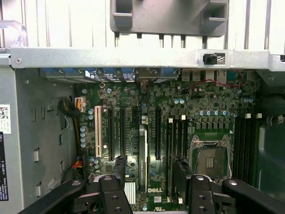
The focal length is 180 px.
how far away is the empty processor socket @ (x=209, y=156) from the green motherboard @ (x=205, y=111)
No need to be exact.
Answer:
8cm
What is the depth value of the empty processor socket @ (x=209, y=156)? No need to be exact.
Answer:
31cm
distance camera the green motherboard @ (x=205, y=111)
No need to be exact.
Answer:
31cm
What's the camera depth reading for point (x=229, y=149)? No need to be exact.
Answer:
32cm
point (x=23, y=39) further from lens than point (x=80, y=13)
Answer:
No
